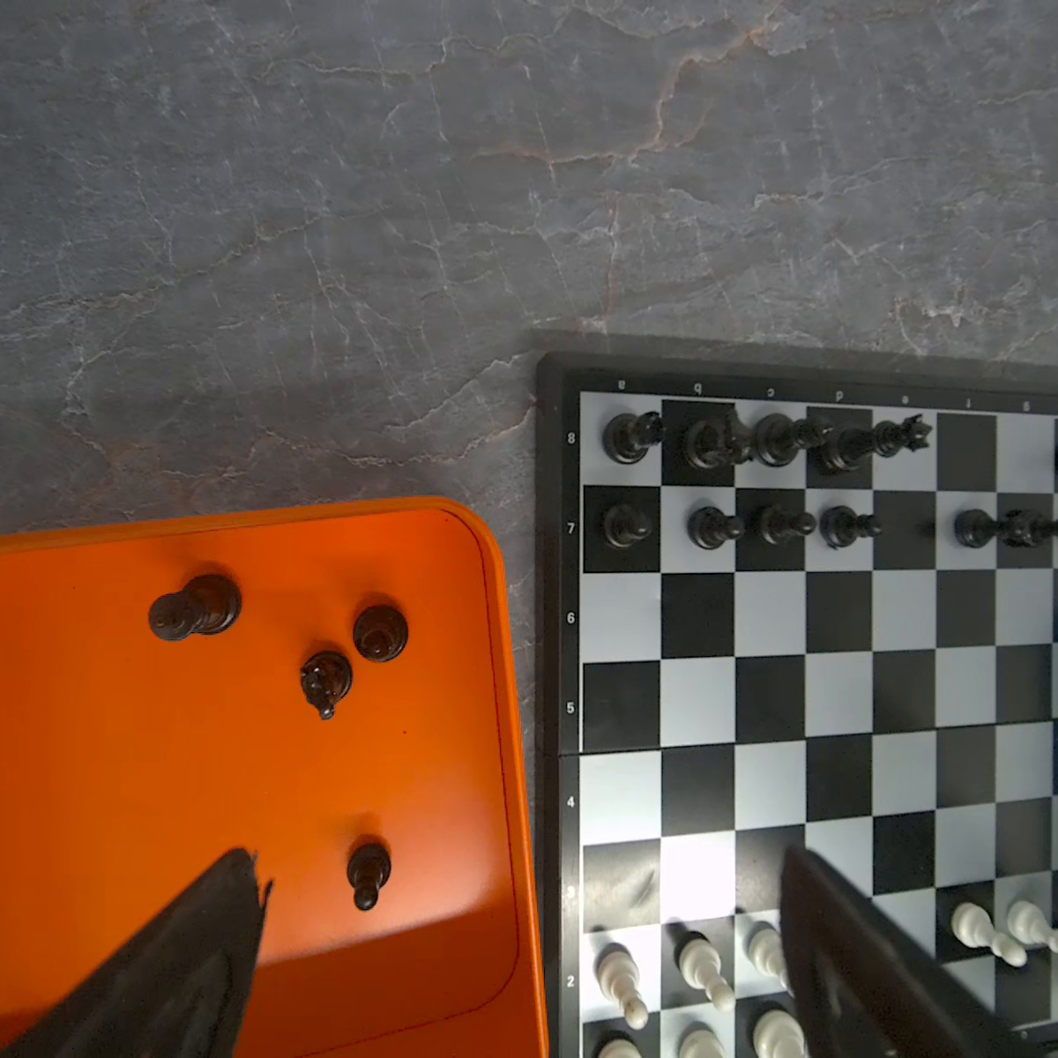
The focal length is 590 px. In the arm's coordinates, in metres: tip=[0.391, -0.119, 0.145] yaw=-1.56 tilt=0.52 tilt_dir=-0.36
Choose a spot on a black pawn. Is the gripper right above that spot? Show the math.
Black pawn: pixel (713, 526)
Going straight down, the gripper lands at: (444, 687)
Offset right in the image ≈ 0.100 m
Offset up in the image ≈ 0.057 m
Image right, in the arm's axes = (cos(yaw), sin(yaw)) = (cos(-1.56), sin(-1.56)) = (0.011, -1.000)
Image up, in the arm's axes = (-sin(yaw), cos(yaw)) = (1.000, 0.011)
Move = offset right × image right + offset up × image up = 0.100 × (0.011, -1.000) + 0.057 × (1.000, 0.011) = (0.058, -0.099) m
Goal = tip + move = (0.391, -0.119) + (0.058, -0.099) = (0.449, -0.218) m
Length of the move = √(0.058² + (-0.099)²) = 0.115 m
Lined up (within 0.02 m)? 0.115 ≥ 0.02, so no
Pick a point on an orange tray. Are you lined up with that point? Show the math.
Orange tray: pixel (19, 762)
Going straight down, the gripper lands at: (444, 687)
Offset right in the image ≈ -0.142 m
Offset up in the image ≈ -0.017 m
Image right, in the arm's axes = (cos(yaw), sin(yaw)) = (cos(-1.56), sin(-1.56)) = (0.011, -1.000)
Image up, in the arm's axes = (-sin(yaw), cos(yaw)) = (1.000, 0.011)
Move = offset right × image right + offset up × image up = -0.142 × (0.011, -1.000) + (-0.017) × (1.000, 0.011) = (-0.019, 0.142) m
Goal = tip + move = (0.391, -0.119) + (-0.019, 0.142) = (0.372, 0.023) m
Length of the move = √((-0.019)² + 0.142²) = 0.143 m
Lined up (within 0.02 m)? 0.143 ≥ 0.02, so no
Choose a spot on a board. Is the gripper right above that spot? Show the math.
Board: pixel (872, 699)
Going straight down, the gripper lands at: (444, 687)
Offset right in the image ≈ 0.177 m
Offset up in the image ≈ -0.010 m
Image right, in the arm's axes = (cos(yaw), sin(yaw)) = (cos(-1.56), sin(-1.56)) = (0.011, -1.000)
Image up, in the arm's axes = (-sin(yaw), cos(yaw)) = (1.000, 0.011)
Move = offset right × image right + offset up × image up = 0.177 × (0.011, -1.000) + (-0.010) × (1.000, 0.011) = (-0.008, -0.177) m
Goal = tip + move = (0.391, -0.119) + (-0.008, -0.177) = (0.383, -0.296) m
Length of the move = √((-0.008)² + (-0.177)²) = 0.177 m
Lined up (within 0.02 m)? 0.177 ≥ 0.02, so no
